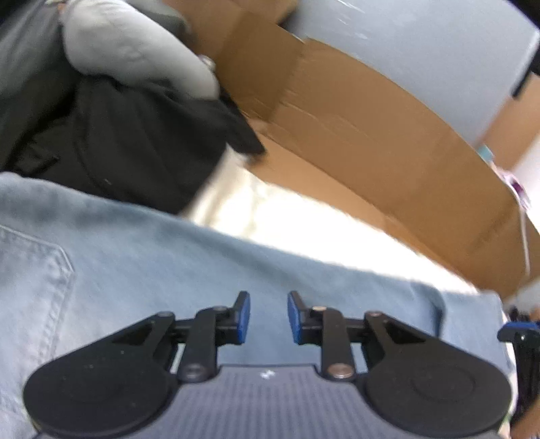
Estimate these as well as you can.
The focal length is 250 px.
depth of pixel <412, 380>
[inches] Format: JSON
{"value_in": 1.8}
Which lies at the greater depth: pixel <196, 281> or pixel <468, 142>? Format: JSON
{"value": "pixel <468, 142>"}
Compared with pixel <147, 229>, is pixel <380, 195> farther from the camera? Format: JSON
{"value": true}
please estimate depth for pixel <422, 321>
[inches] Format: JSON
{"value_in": 10.9}
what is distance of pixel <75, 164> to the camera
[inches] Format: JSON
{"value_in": 6.7}
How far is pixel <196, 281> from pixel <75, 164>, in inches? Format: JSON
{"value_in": 6.2}
